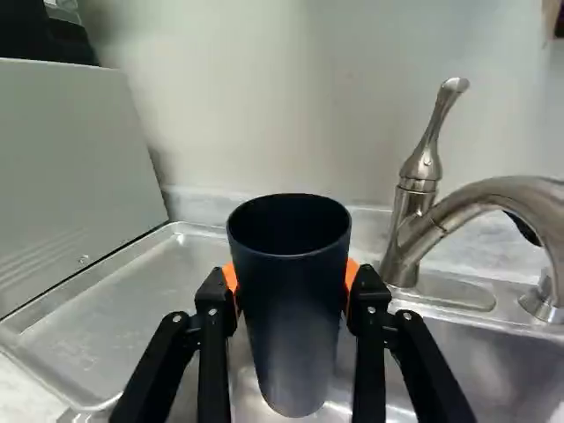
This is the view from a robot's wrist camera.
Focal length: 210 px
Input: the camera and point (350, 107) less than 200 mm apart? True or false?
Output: false
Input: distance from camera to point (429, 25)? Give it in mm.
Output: 278
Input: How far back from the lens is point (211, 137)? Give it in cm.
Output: 43.8
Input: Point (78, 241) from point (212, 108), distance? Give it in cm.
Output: 32.1
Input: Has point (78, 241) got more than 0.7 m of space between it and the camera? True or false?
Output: false
